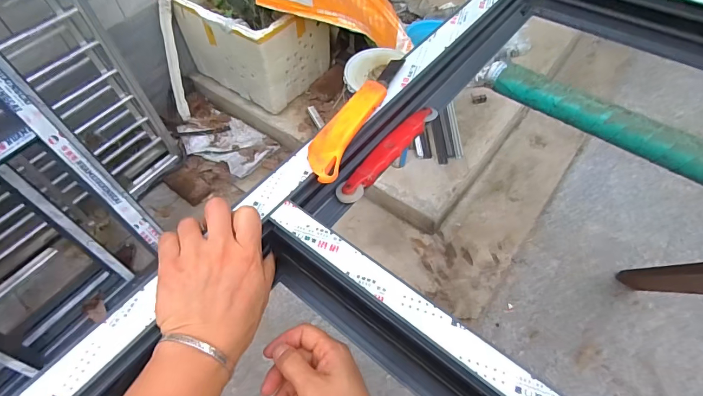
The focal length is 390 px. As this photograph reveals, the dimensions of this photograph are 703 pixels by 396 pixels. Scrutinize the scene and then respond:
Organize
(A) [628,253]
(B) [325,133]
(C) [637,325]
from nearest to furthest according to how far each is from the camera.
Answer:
(B) [325,133] < (C) [637,325] < (A) [628,253]

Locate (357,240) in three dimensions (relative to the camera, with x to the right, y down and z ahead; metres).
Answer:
(0.024, 0.180, 1.639)

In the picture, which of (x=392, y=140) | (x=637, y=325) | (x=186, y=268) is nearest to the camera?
(x=186, y=268)

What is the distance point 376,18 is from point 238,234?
169.2 centimetres

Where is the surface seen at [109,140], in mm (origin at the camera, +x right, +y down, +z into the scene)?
(-994, -234, 1546)

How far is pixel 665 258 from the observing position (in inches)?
62.27

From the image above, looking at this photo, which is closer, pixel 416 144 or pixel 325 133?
pixel 325 133

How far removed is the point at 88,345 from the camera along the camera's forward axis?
0.294 m

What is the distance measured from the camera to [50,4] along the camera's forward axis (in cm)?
126.7

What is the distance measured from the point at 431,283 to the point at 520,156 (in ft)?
2.589

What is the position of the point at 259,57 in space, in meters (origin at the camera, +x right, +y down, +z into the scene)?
(-0.376, -0.569, 1.553)

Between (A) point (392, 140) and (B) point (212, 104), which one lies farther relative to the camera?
(B) point (212, 104)

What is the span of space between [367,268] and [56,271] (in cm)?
169.4

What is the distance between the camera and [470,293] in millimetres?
1474

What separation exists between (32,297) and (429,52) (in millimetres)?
1761

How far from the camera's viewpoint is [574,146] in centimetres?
184.6

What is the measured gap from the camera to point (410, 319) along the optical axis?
0.308 meters

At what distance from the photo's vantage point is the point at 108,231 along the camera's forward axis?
1.619 meters

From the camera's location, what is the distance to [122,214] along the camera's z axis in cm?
115.7

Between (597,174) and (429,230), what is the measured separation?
85.0 centimetres

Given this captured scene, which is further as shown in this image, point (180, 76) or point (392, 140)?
point (180, 76)

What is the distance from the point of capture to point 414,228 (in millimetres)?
1591

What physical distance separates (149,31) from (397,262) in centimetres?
148.5
